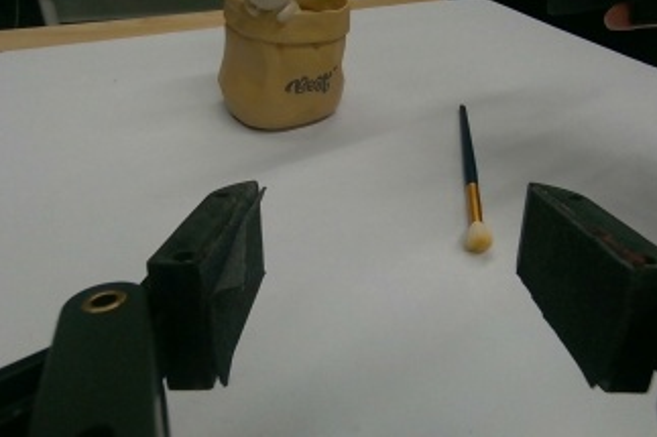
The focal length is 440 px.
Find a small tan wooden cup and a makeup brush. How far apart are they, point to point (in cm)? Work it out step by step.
Small tan wooden cup: at (281, 74), depth ≈ 26.7 cm
Makeup brush: at (481, 238), depth ≈ 22.5 cm
Difference across the image ≈ 14.4 cm
Depth difference = 26.7 − 22.5 = 4.2 cm
Straight-line distance = √(difference across the image² + depth difference²) = √(14.4² + 4.2²) = 15.0 cm
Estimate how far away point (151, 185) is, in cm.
23.5
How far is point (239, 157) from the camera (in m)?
0.267
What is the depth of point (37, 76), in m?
0.309
